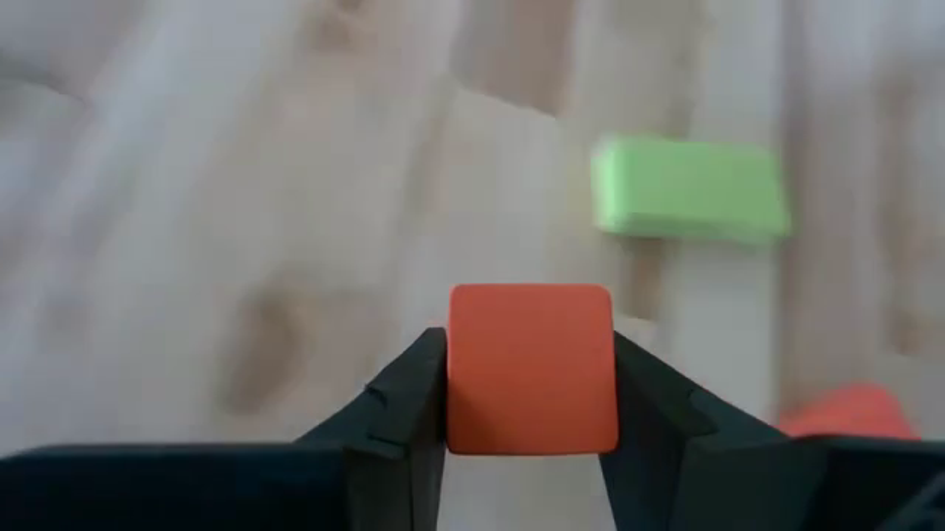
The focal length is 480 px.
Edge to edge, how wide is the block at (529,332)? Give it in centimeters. about 2.9 cm
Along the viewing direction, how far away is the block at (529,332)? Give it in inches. about 3.3 in
